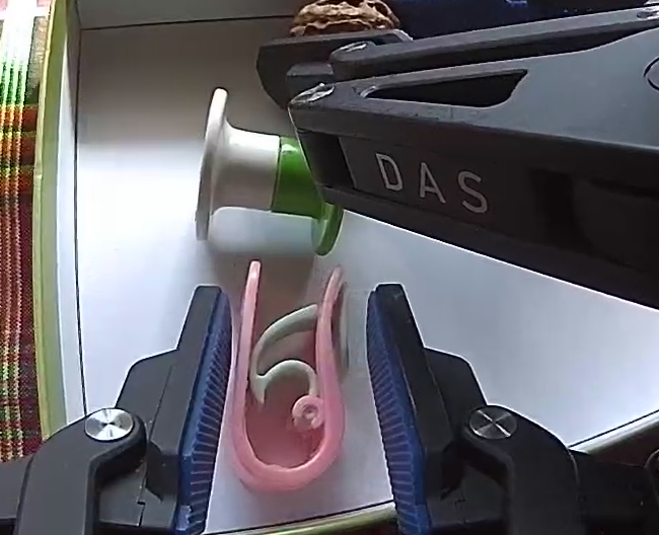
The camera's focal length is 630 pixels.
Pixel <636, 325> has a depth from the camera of 16cm.
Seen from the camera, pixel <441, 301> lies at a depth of 15cm.
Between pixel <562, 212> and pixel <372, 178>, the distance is 3cm.
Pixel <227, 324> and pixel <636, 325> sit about 11cm from each other.
